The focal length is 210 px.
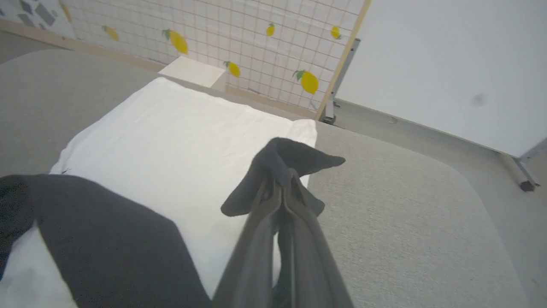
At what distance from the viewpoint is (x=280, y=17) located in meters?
0.758

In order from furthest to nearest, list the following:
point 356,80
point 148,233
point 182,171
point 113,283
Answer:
point 356,80 > point 182,171 > point 148,233 > point 113,283

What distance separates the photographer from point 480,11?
2.367ft

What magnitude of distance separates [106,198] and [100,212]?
1.9cm

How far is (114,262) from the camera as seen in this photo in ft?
0.683

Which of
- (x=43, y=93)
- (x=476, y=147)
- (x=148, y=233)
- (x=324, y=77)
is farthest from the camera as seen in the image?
(x=476, y=147)

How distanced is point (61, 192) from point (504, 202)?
4.823ft

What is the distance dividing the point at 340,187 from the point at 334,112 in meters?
0.906

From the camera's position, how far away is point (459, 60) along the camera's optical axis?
850 millimetres

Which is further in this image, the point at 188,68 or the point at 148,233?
the point at 188,68

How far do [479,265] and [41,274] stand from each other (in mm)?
568

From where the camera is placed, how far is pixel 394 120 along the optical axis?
3.931 ft

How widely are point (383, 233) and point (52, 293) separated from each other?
0.396 metres

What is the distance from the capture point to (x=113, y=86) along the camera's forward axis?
0.404 metres

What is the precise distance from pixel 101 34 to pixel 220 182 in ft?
3.840

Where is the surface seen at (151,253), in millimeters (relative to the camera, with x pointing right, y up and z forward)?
(-129, -106, 222)

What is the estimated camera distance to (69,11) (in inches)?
36.12

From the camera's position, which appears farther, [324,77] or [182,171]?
[324,77]

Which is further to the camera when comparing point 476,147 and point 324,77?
point 476,147

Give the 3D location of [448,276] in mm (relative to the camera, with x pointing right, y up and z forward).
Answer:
(245, -172, 284)

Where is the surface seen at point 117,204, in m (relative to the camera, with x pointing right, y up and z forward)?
(-0.182, -0.060, 0.244)

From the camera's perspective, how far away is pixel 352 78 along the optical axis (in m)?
1.016

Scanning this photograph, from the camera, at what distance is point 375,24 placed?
83.9 cm
